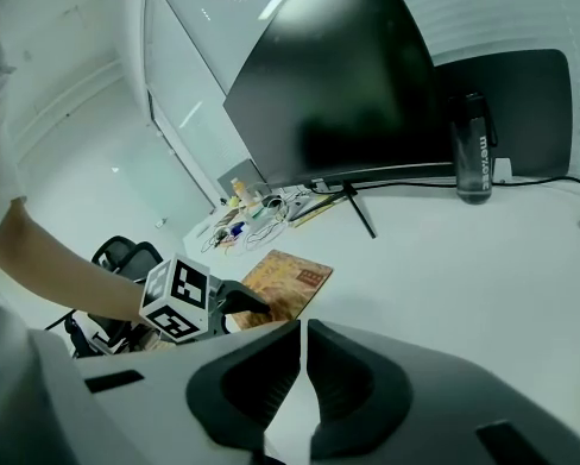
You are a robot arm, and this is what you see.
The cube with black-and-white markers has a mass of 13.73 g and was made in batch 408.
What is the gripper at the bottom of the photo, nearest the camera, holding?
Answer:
Nothing
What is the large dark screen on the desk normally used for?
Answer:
It is normally used to display images and text from a computer.
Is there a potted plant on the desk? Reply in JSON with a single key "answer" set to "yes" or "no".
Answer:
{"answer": "no"}
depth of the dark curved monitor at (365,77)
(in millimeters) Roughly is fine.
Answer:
202
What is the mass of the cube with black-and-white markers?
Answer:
13.73 g
